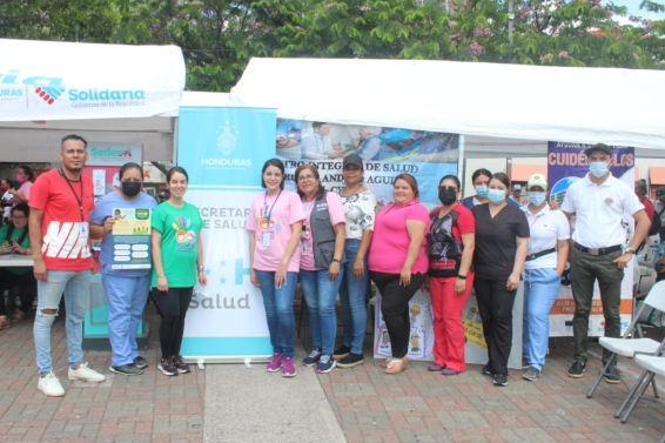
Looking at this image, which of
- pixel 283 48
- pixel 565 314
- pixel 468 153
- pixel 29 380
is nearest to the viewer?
pixel 29 380

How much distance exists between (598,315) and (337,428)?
11.0 ft

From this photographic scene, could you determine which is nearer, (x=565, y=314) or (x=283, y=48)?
(x=565, y=314)

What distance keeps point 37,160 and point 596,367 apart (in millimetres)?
7713

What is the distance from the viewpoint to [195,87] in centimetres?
1412

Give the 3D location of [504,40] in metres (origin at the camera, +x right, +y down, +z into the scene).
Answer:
(4.08, -4.29, 15.02)

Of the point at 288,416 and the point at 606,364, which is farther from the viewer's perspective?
the point at 606,364

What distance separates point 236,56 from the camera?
13.9 m

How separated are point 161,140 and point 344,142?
369 centimetres

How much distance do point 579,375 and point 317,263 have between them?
2.48 m

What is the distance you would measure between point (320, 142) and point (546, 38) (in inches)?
421

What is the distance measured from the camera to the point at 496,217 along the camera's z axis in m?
5.21

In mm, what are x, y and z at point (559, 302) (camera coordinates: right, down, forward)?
(2236, 798, 6229)

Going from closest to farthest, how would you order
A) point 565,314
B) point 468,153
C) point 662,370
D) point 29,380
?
point 662,370, point 29,380, point 565,314, point 468,153

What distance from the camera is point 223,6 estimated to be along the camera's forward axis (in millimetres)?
14437

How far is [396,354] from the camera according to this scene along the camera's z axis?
5.44 m

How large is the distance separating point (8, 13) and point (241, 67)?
181 inches

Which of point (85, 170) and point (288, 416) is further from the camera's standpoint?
point (85, 170)

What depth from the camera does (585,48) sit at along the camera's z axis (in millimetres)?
14447

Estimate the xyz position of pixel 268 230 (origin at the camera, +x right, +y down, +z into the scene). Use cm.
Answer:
(-52, 8, 514)

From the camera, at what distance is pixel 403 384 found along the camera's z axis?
16.8 ft

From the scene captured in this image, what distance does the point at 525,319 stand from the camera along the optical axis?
5.67 m

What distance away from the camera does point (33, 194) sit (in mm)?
4516
